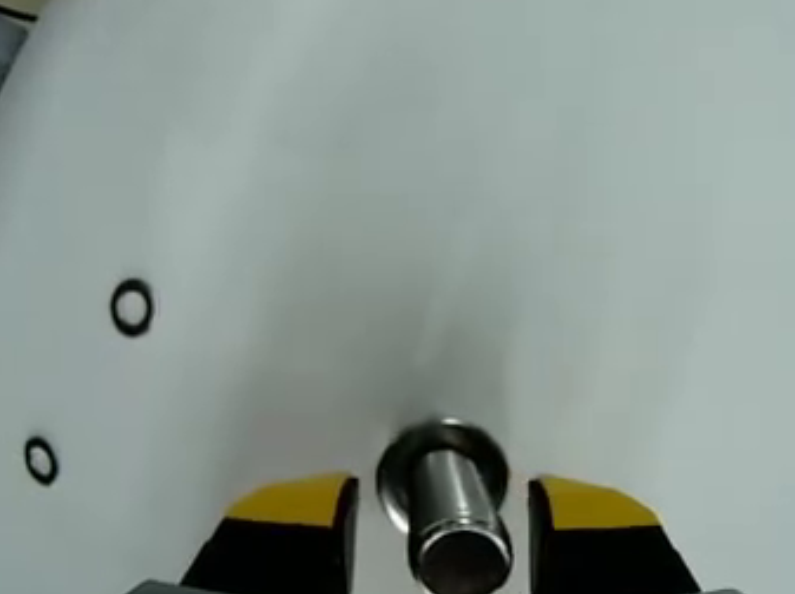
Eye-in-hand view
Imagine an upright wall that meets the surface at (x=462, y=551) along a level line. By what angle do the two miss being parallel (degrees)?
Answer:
86 degrees
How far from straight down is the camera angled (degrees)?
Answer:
3 degrees
